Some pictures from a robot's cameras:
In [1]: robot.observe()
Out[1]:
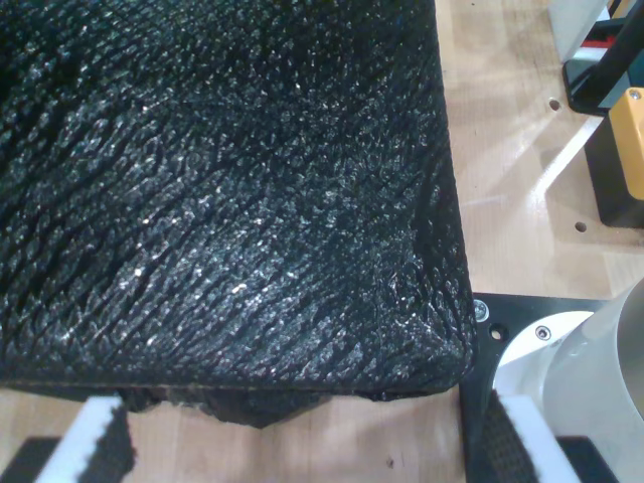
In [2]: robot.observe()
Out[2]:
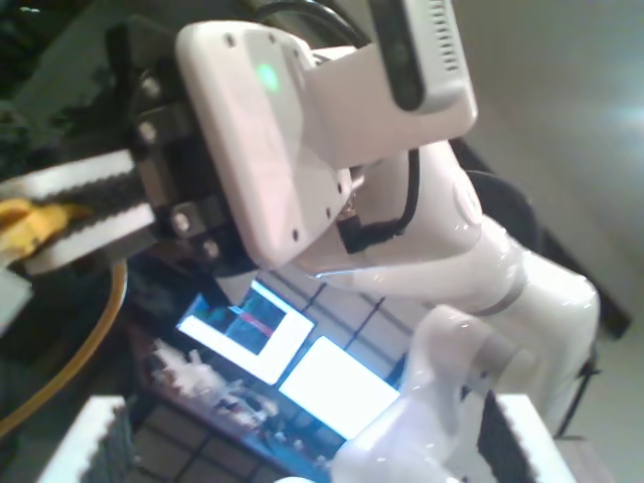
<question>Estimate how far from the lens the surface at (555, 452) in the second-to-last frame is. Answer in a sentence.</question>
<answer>The surface at (555, 452) in the second-to-last frame is at a depth of 10.3 centimetres.</answer>
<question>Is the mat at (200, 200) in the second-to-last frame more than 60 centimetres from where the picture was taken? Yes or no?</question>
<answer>No</answer>
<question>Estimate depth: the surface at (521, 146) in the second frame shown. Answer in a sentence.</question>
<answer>Looking through the camera, the surface at (521, 146) in the second frame shown is about 279.0 centimetres away.</answer>
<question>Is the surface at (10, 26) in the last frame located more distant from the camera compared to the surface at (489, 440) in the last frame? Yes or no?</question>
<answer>Yes</answer>
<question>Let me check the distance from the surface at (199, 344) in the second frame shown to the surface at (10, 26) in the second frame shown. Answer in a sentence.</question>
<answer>From the surface at (199, 344) in the second frame shown to the surface at (10, 26) in the second frame shown it is 134.9 centimetres.</answer>
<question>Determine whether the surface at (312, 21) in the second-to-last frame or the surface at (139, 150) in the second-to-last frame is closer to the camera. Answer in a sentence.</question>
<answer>Of the surface at (312, 21) in the second-to-last frame and the surface at (139, 150) in the second-to-last frame, the lower depth value goes to the surface at (139, 150) in the second-to-last frame.</answer>
